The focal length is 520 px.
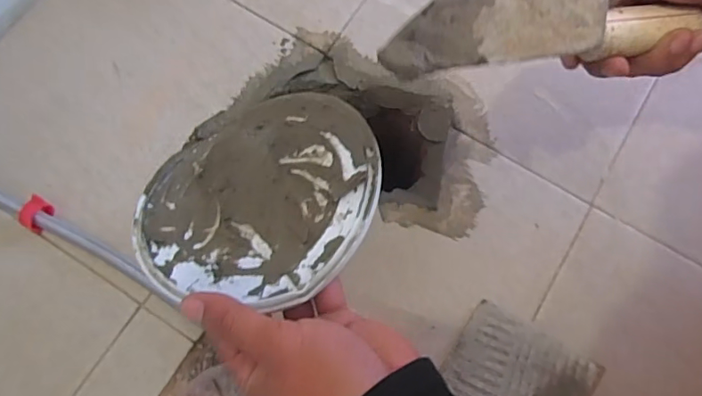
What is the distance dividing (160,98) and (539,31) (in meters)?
0.372

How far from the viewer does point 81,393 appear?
1.432ft

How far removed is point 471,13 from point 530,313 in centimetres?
28.3

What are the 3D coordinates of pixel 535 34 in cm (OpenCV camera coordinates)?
(9.9, -8.8, 28.0)

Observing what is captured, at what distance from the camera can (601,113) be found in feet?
1.685

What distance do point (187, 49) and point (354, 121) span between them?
269 millimetres

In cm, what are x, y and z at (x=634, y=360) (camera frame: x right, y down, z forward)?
(24.6, 14.1, 45.3)

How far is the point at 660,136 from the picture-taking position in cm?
50.7

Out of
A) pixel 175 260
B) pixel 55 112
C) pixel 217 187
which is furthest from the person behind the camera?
pixel 55 112

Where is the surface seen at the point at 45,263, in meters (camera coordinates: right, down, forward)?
(-0.271, 0.058, 0.464)

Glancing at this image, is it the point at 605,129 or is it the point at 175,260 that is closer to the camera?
the point at 175,260

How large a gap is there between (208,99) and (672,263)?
0.465 meters

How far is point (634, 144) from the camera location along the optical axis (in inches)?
19.90

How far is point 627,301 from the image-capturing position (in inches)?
18.54

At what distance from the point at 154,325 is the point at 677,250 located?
47.5 centimetres

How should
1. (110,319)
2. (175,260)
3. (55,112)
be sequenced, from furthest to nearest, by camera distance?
1. (55,112)
2. (110,319)
3. (175,260)

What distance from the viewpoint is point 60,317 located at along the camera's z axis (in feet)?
1.494

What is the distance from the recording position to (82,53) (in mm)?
525

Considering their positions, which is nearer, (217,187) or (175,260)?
(175,260)

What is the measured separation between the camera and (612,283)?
1.553 feet

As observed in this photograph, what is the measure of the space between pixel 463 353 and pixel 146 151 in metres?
0.345

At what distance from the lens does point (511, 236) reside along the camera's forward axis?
0.480m

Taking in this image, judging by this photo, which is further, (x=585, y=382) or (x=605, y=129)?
(x=605, y=129)
